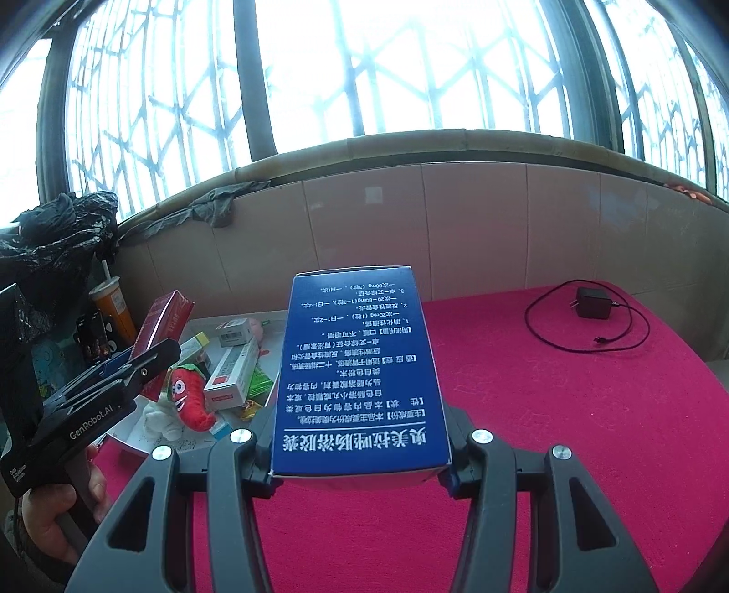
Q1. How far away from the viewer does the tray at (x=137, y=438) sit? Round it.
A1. 28 cm

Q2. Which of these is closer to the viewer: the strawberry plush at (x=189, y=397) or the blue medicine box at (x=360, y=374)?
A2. The blue medicine box

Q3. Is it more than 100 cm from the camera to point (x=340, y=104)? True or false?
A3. False

